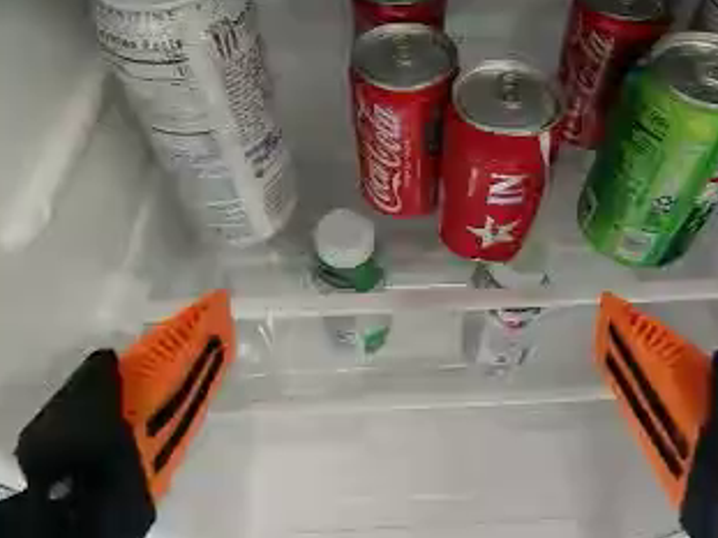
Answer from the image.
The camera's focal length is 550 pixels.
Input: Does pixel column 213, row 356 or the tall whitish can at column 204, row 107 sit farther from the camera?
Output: The tall whitish can at column 204, row 107 sits farther back.
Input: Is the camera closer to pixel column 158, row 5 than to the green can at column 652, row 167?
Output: yes
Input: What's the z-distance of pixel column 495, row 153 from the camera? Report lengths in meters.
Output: Somewhere near 0.243 m.
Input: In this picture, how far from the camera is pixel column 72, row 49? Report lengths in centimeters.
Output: I'd say 27.9 cm.
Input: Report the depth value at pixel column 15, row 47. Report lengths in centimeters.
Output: Maybe 24.0 cm.
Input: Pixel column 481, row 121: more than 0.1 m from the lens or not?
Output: yes
